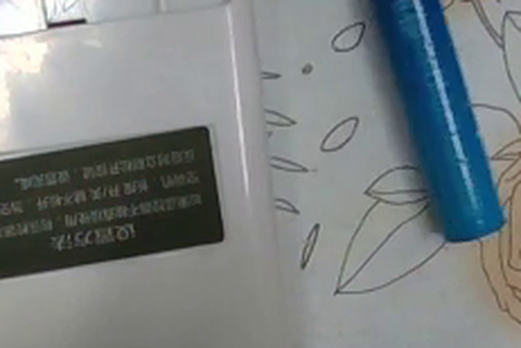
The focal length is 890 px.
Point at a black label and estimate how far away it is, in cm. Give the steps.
Position in the image: (134, 197)
Edges: (80, 148), (99, 260)
Size in pixels = √((99 − 80)² + (260 − 148)²) = 114 px
True size ≈ 1.6 cm
Distance from the camera = focal length × true size / size in pixels = 890 × 1.6 / 114 = 12.5 cm
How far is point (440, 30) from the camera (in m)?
0.134
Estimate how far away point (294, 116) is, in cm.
14.4
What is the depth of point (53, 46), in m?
0.124
